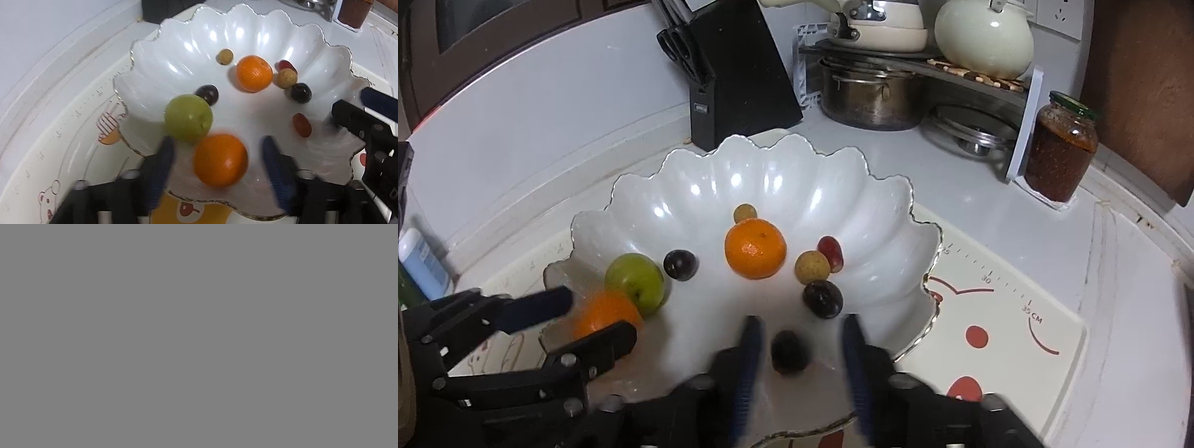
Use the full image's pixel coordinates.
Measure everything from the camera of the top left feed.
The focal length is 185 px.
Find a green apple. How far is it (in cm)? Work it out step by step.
Location: (188, 119)
Opposite edges: (164, 112), (211, 125)
Apparent span = √((211 - 164)² + (125 - 112)²) = 49 px
Actual span ≈ 4.8 cm
Distance = focal length · actual span / apparent span = 185 · 4.8 / 49 = 18.1 cm
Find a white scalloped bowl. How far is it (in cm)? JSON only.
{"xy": [190, 44], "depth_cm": 26.0}
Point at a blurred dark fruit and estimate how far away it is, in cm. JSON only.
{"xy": [302, 125], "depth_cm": 18.9}
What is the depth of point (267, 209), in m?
0.101
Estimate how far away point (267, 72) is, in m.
0.218
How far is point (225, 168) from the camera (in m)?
0.105
